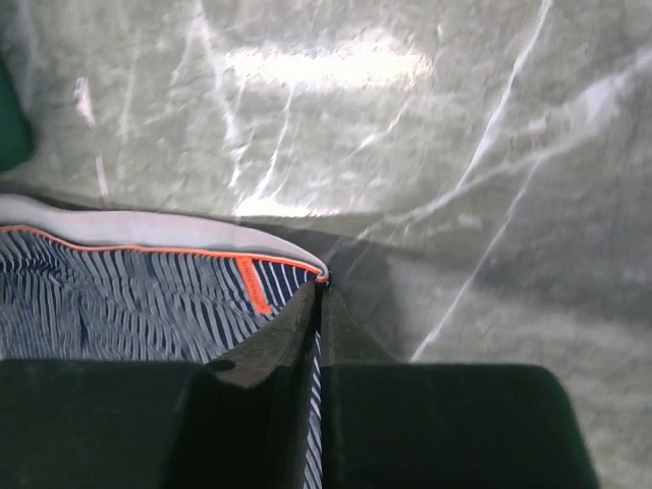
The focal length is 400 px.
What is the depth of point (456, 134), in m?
0.14
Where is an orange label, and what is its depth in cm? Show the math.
Location: (246, 264)
Opposite edges: (242, 257), (264, 314)
Size in the image = √((264 − 242)² + (314 − 257)²) = 61 px
True size ≈ 3.3 cm
Distance = focal length × true size ÷ size in the image = 400 × 3.3 ÷ 61 = 21.6 cm
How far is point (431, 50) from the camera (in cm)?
13.8
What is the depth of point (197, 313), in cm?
23.0
